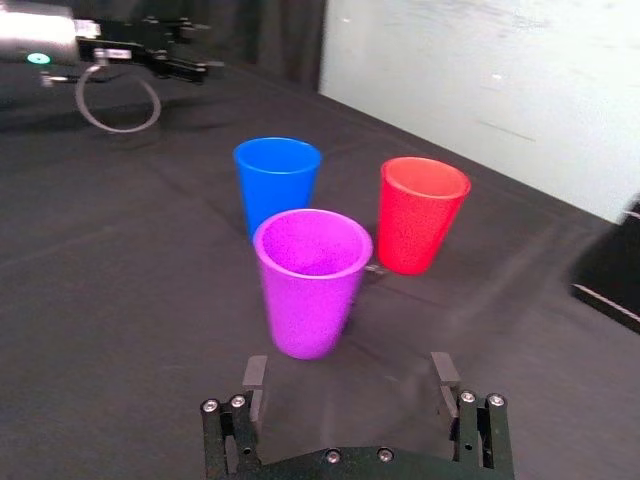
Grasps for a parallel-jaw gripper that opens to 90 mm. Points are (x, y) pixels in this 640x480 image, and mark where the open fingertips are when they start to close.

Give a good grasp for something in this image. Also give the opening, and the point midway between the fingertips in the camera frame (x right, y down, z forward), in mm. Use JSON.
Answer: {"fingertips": [[237, 271], [380, 286]], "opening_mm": 86, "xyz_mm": [-9, 20, 237]}

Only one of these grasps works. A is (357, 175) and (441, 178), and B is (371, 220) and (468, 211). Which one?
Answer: B

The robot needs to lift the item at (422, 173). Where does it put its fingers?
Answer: [[363, 195], [469, 223]]

